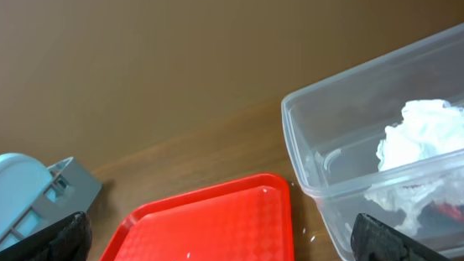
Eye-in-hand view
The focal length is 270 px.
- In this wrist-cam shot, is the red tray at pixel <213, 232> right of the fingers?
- no
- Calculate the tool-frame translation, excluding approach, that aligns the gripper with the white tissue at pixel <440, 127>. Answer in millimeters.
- The gripper should go 211mm to the right and 39mm down.
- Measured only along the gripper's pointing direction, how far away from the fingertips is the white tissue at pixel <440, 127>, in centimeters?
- 16.6cm ahead.
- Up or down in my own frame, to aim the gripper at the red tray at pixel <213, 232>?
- In the gripper frame, the vertical direction toward the red tray at pixel <213, 232> is down.
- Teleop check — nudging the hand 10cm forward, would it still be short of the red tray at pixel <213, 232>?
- yes
